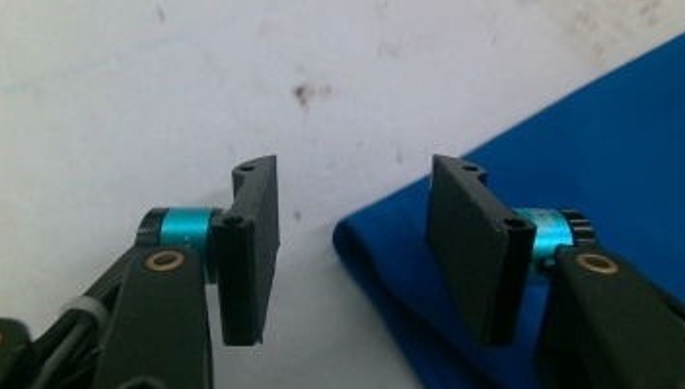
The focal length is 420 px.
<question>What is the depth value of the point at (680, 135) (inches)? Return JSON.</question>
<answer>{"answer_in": 6.5}</answer>
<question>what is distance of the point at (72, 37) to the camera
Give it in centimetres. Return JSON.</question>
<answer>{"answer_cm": 13.2}</answer>
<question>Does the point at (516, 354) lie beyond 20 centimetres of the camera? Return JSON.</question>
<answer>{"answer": false}</answer>
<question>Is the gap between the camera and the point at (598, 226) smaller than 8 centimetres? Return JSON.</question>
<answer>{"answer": false}</answer>
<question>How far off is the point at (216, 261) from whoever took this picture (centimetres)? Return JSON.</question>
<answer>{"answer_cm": 7.4}</answer>
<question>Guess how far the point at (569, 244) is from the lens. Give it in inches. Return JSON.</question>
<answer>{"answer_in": 3.2}</answer>
